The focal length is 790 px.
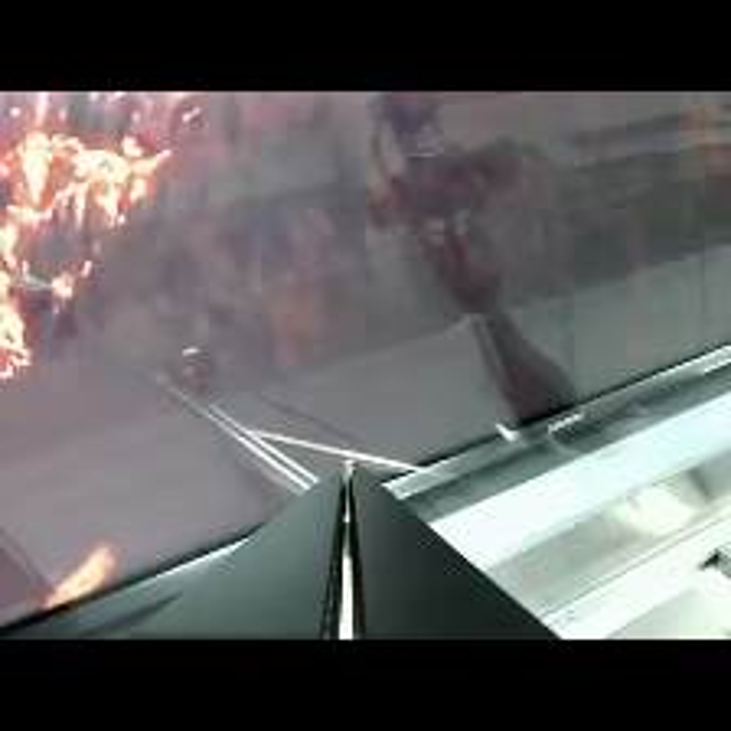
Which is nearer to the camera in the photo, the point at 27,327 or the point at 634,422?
the point at 27,327

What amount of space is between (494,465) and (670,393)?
0.148 metres

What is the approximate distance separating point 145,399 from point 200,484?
51 mm

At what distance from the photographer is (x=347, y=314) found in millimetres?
394

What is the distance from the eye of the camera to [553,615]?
0.480 metres

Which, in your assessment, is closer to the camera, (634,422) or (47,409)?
(47,409)

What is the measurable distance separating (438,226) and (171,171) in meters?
0.143

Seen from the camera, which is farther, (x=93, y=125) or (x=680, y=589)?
(x=680, y=589)

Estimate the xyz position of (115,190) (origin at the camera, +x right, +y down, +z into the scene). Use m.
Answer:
(-0.094, -0.079, 0.329)

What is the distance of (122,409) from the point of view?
351 mm

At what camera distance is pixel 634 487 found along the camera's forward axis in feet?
1.633

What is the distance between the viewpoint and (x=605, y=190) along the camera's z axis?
0.457 metres

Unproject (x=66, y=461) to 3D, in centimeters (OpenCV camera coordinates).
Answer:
(-12.0, 3.7, 34.4)

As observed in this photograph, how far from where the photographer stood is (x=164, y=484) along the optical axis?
0.368 m

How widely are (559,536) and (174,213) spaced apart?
0.297 meters

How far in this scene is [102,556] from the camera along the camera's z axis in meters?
0.360

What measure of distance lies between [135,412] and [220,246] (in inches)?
3.33

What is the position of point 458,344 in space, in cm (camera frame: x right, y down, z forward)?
(6.5, -1.9, 43.1)

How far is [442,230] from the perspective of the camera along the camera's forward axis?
0.410m

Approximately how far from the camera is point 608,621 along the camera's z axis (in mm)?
493

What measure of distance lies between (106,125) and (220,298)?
3.47 inches
